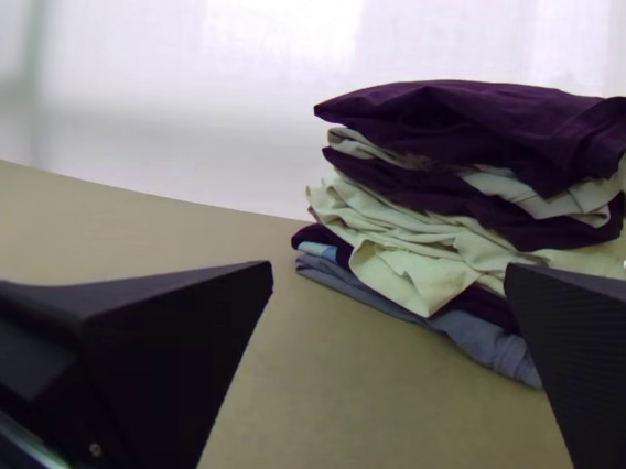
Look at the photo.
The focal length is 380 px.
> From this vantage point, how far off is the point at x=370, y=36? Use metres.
0.519
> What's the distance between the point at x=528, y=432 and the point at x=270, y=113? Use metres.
0.553
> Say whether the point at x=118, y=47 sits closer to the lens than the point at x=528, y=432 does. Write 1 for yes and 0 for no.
0
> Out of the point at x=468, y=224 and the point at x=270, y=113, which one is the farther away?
point at x=270, y=113
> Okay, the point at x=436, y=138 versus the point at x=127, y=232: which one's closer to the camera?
point at x=436, y=138
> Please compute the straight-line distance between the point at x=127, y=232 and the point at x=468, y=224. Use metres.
0.423
